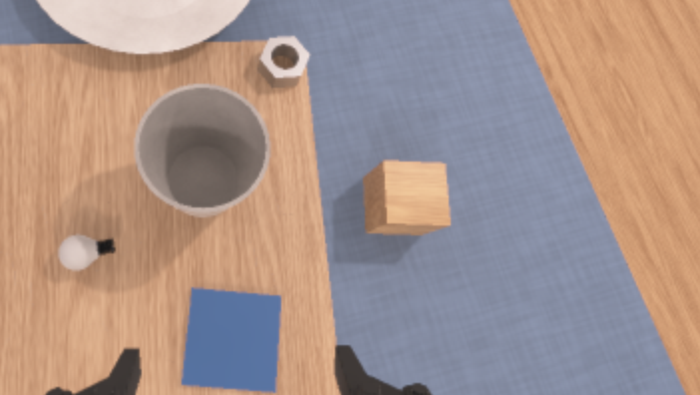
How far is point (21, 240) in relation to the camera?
328 mm

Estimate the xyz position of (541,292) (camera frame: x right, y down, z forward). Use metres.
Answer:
(0.152, 0.079, 0.453)

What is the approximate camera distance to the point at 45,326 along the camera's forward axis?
0.322 metres

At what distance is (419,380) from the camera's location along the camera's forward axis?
0.404 metres

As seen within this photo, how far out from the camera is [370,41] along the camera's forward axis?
0.464m

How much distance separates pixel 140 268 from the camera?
35.3 cm

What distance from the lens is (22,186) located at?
1.105 ft

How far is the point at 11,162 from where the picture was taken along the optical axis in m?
0.338

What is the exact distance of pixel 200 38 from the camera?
0.389 meters

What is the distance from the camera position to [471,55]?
1.613 ft
